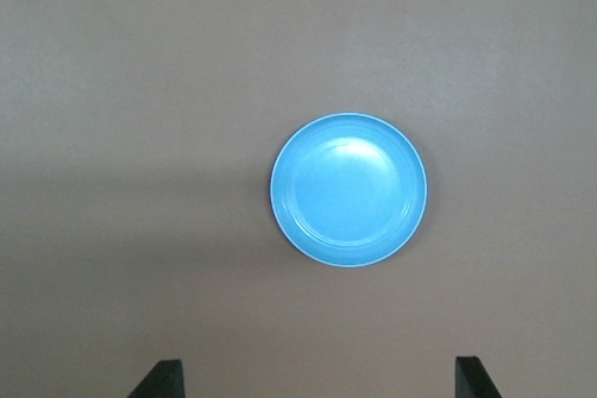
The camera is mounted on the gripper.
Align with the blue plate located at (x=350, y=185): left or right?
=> right
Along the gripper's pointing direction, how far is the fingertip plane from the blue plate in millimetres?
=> 440 mm
